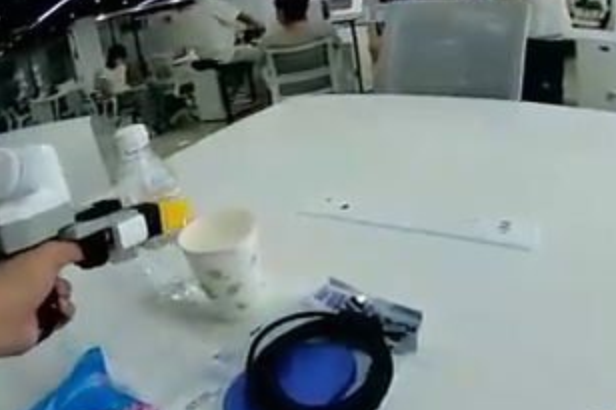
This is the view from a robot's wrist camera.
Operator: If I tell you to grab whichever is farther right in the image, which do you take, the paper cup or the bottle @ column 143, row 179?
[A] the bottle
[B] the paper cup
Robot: B
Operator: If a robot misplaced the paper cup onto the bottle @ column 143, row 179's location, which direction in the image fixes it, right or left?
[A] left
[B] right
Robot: B
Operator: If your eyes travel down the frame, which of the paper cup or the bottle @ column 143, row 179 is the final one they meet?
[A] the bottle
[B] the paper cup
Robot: B
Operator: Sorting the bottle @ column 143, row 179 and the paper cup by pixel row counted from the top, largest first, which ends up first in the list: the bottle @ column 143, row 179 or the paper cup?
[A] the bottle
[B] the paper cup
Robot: B
